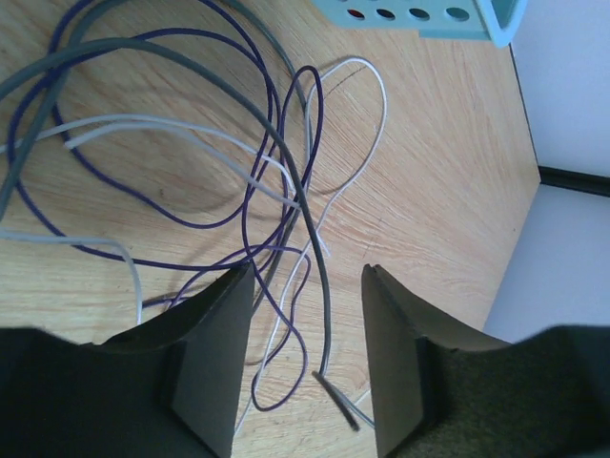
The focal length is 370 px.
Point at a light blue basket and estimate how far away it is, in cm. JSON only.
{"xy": [454, 19], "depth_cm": 13.7}
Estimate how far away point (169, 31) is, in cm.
12.8
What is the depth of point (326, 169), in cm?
21.6
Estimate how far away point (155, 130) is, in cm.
13.6
